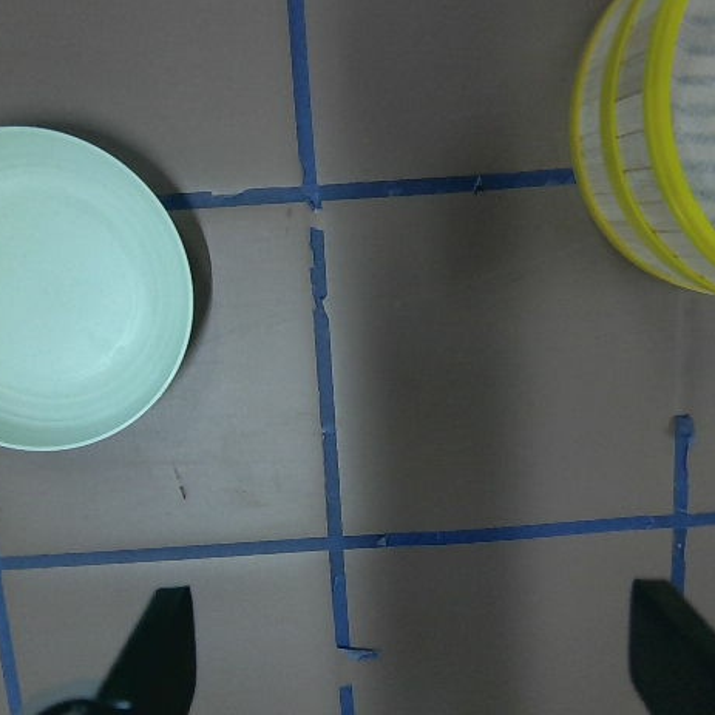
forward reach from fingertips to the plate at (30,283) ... 30.8 centimetres.
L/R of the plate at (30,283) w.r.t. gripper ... Left.
